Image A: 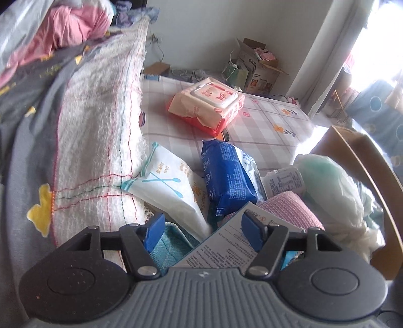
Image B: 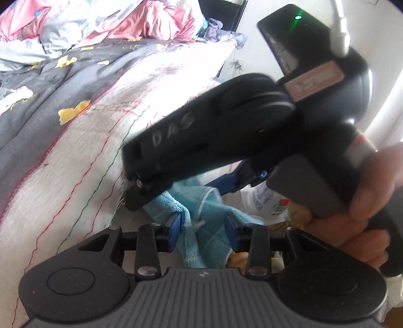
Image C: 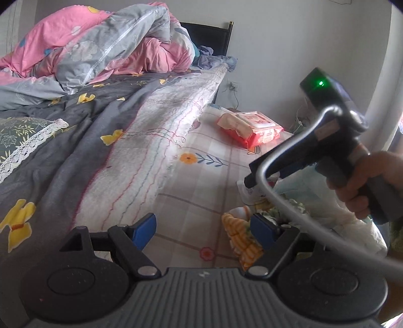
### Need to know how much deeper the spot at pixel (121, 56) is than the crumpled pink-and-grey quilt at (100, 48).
11.7 cm.

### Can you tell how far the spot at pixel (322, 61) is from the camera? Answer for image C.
138.9 cm.

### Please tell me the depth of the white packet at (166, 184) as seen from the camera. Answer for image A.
19.1 cm.

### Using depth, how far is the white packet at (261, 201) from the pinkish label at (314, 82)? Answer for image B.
15.4 cm.

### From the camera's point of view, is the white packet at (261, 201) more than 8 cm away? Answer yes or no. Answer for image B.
Yes.

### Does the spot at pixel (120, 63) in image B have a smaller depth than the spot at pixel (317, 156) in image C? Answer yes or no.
No.

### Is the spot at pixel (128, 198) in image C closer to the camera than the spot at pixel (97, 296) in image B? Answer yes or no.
No.

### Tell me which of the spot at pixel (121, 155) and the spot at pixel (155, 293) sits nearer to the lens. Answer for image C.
The spot at pixel (155, 293).

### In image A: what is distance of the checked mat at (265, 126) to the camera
44.7 cm.

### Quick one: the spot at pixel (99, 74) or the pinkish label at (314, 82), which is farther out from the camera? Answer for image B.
The spot at pixel (99, 74).

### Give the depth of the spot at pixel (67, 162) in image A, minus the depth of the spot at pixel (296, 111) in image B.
11.0 cm.

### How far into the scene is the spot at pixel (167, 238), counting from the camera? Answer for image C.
23.1 cm.

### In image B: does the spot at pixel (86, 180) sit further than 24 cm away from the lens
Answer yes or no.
No.

